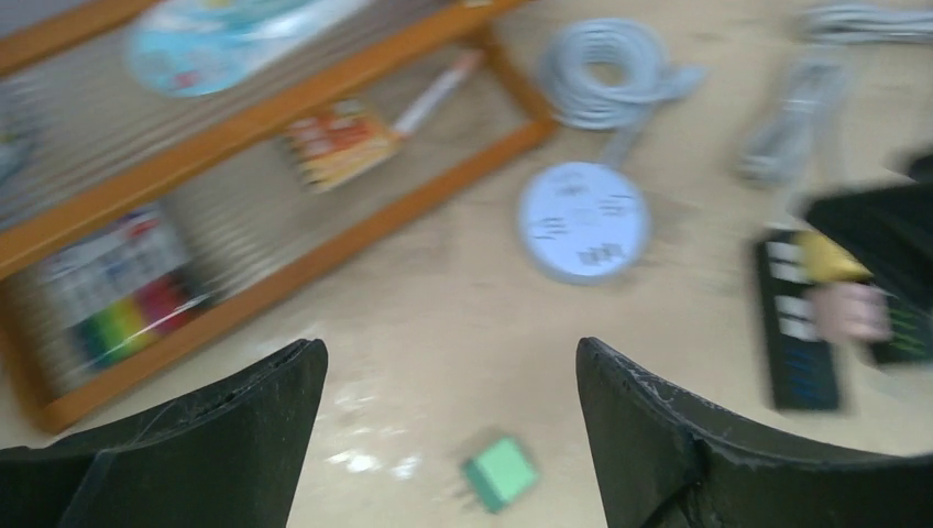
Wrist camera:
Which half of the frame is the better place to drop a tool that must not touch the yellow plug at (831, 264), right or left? Left
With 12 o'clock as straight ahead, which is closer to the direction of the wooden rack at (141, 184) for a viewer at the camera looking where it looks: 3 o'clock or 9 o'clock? 9 o'clock
